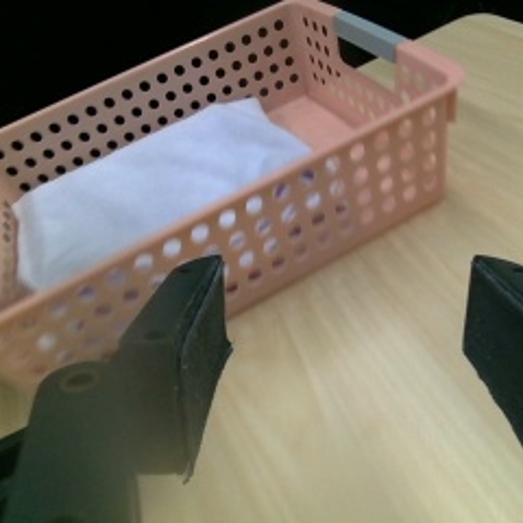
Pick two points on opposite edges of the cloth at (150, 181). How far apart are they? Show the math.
Real size: about 20.8 cm
Edges: (17, 250), (271, 120)
Apparent size = sqrt((271 - 17)^2 + (250 - 120)^2) = 285 px
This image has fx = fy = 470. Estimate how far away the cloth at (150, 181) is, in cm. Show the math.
Depth = focal length * real size / apparent size = 470 * 20.8 / 285 = 34.3 cm
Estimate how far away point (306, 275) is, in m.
0.286
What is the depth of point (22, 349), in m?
0.224
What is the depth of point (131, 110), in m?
0.371
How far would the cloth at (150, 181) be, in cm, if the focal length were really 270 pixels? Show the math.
Depth = focal length * real size / apparent size = 270 * 20.8 / 285 = 19.7 cm
